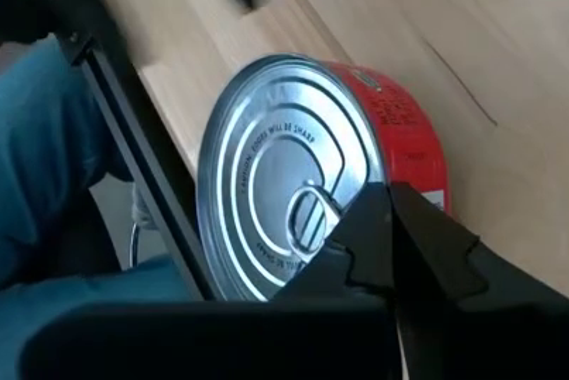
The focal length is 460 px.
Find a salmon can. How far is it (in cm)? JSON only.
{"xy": [319, 130], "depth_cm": 13.0}
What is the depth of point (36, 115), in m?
0.556
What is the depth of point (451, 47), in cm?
16.3
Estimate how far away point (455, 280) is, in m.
0.065
